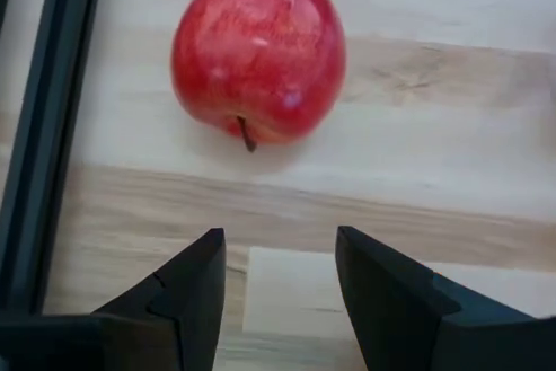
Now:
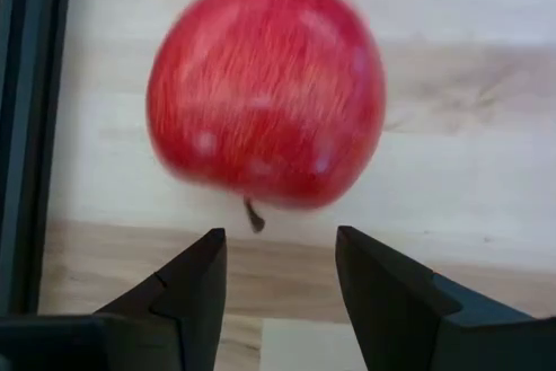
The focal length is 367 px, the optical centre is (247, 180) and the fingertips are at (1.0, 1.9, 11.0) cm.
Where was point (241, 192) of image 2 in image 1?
[240, 111]
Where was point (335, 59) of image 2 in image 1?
[311, 22]
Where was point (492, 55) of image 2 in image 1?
[427, 51]
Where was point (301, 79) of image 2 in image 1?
[288, 35]
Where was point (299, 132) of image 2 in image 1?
[285, 70]
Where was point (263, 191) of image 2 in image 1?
[257, 113]
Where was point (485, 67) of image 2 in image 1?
[423, 59]
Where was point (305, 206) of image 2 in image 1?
[287, 132]
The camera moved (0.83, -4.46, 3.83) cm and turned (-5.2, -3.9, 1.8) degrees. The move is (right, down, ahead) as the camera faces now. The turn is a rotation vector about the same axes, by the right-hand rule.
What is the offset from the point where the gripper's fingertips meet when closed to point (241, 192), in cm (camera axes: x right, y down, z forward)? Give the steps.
Match in image 1: (240, 111)
Lens distortion: small
Corrected for the turn = (240, 111) rotated by (5.2, 3.9, -1.8) degrees = (262, 76)
Disparity in y = 76 − 192 = -116 px
Pixels from centre = 76 − 180 = -104 px
Depth = (focal length × move down − pixels from centre × move ahead) ÷ disparity = (367 × (-4.46) − (-104) × 3.83) ÷ (-116) = (-1636.82 − (-398.32)) ÷ (-116) = -1238.5 ÷ (-116) = 10.7 cm
Right of the camera = (x − centre x) × depth ÷ focal length = (241 − 247) × 10.7 ÷ 367 = -0.2 cm
Down from the camera = (y − centre y) × depth ÷ focal length = (192 − 180) × 10.7 ÷ 367 = 0.3 cm
Offset = (right, down, depth) − fingertips = (-0.2, 0.3, 10.7) − (1.0, 1.9, 11.0) = (-1.2, -1.6, -0.3) cm
Between the fingers? maybe
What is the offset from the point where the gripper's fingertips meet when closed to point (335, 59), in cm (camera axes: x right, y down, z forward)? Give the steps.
Match in image 1: (311, 22)
Lens distortion: small
Corrected for the turn = (311, 22) rotated by (5.2, 3.9, -1.8) degrees = (335, -24)
Disparity in y = -24 − 59 = -83 px
Pixels from centre = -24 − 180 = -204 px
Depth = (focal length × move down − pixels from centre × move ahead) ÷ disparity = (367 × (-4.46) − (-204) × 3.83) ÷ (-83) = (-1636.82 − (-781.32)) ÷ (-83) = -855.5 ÷ (-83) = 10.3 cm
Right of the camera = (x − centre x) × depth ÷ focal length = (335 − 247) × 10.3 ÷ 367 = 2.5 cm
Down from the camera = (y − centre y) × depth ÷ focal length = (59 − 180) × 10.3 ÷ 367 = -3.4 cm
Offset = (right, down, depth) − fingertips = (2.5, -3.4, 10.3) − (1.0, 1.9, 11.0) = (1.5, -5.3, -0.7) cm
Between the fingers? no
